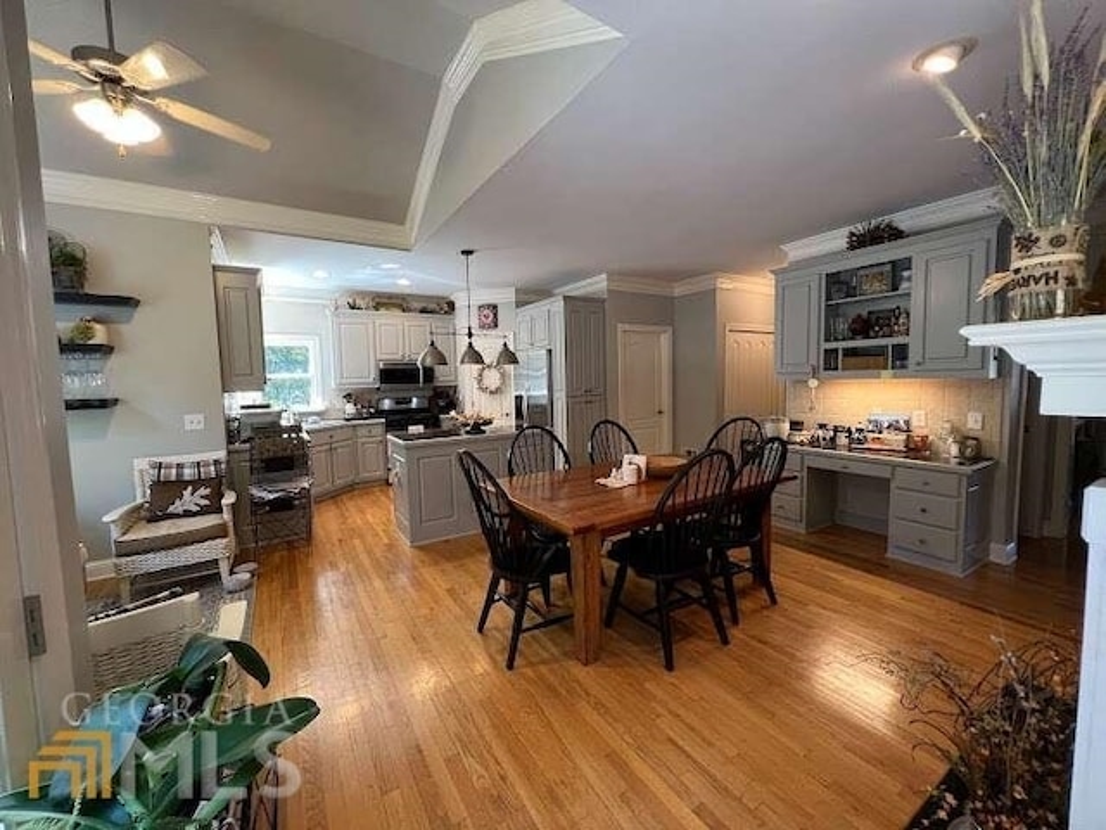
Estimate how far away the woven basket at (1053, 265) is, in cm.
88.1
